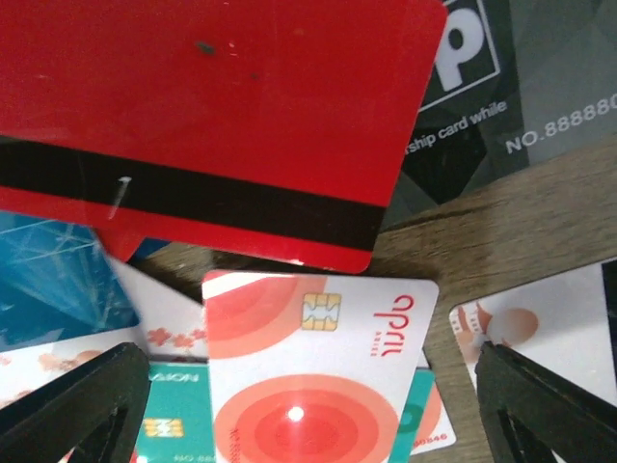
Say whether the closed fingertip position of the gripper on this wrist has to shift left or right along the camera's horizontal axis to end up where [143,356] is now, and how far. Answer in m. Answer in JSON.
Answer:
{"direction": "left", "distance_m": 0.040}

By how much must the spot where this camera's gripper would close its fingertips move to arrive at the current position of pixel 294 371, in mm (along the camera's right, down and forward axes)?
(-5, 2, 3)

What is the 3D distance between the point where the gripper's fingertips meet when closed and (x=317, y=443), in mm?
34

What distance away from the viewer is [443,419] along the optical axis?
0.11 meters

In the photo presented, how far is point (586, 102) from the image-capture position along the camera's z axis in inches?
2.64

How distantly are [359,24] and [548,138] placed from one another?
4.1cm

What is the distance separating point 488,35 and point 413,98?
1.5cm

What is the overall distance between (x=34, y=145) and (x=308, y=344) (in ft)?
0.24

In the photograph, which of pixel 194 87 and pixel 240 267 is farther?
pixel 240 267

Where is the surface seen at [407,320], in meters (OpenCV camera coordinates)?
(0.024, 0.021, 0.090)

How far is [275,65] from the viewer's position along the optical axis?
0.211 feet

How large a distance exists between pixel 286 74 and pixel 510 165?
4.6 cm

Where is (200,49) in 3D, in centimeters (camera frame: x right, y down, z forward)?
(-1.8, -3.1, 6.3)

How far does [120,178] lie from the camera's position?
7.5cm

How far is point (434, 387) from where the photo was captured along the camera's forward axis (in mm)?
105

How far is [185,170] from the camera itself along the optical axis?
0.241ft

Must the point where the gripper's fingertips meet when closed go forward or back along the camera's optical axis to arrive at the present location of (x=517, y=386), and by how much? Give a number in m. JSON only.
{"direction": "back", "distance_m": 0.022}

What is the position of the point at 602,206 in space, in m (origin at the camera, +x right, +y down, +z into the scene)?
(0.061, -0.005, 0.077)

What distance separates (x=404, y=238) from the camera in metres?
0.08

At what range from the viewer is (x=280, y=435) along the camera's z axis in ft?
0.36

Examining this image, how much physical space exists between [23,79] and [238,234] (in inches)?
1.87

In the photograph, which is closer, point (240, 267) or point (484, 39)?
point (484, 39)

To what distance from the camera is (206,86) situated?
0.07 m

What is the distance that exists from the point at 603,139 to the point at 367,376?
7.4 cm

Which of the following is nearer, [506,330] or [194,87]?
[194,87]
